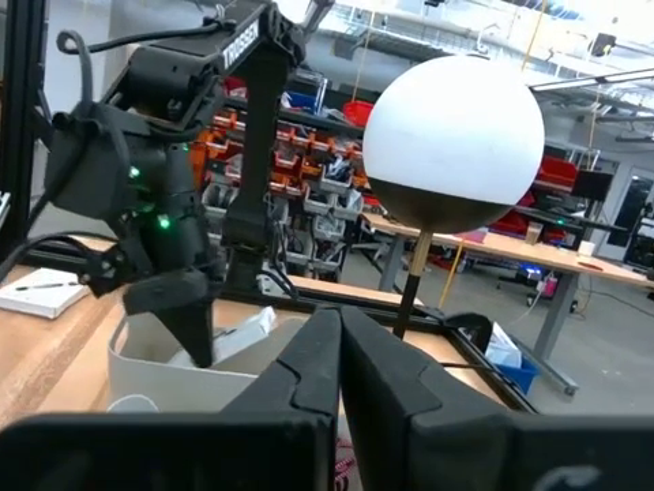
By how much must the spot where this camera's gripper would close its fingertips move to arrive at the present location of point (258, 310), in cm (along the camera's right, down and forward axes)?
(-11.3, 8.4, 58.6)

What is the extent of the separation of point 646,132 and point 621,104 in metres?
0.461

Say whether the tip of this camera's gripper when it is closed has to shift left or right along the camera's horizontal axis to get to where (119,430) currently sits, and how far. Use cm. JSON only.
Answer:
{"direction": "left", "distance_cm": 1.9}

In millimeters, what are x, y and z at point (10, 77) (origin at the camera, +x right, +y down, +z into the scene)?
(-429, -228, 561)

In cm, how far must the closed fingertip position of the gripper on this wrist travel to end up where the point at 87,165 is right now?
27.6

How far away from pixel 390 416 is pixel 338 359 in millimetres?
18

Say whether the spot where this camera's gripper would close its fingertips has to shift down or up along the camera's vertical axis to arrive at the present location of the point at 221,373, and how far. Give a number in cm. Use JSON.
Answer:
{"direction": "down", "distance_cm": 8.5}

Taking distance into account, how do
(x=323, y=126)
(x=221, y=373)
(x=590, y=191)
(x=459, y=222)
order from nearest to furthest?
1. (x=221, y=373)
2. (x=459, y=222)
3. (x=323, y=126)
4. (x=590, y=191)

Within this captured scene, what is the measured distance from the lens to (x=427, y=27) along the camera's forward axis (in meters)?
4.537

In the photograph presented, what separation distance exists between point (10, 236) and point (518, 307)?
382.5 cm

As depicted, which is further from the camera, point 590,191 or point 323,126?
point 590,191

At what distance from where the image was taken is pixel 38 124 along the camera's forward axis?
23.35 inches

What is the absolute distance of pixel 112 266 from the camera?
0.358 metres

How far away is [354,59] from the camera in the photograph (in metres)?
4.698

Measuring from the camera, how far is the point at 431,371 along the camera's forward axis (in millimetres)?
70

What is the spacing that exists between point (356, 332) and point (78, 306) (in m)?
0.575

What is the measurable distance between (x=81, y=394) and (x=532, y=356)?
2956 millimetres

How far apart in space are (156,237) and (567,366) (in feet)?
10.799

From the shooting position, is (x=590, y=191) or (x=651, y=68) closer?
(x=590, y=191)

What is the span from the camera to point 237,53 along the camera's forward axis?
41.9cm

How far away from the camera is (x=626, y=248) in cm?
530.5

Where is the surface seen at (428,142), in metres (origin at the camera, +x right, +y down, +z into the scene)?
(0.101, -0.104, 0.454)

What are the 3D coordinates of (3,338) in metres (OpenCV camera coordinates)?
(-0.350, 0.101, 0.447)

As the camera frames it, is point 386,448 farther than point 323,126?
No

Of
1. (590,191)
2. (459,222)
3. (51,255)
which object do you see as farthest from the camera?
(590,191)

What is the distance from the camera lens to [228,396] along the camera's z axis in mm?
360

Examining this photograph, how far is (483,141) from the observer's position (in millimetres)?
449
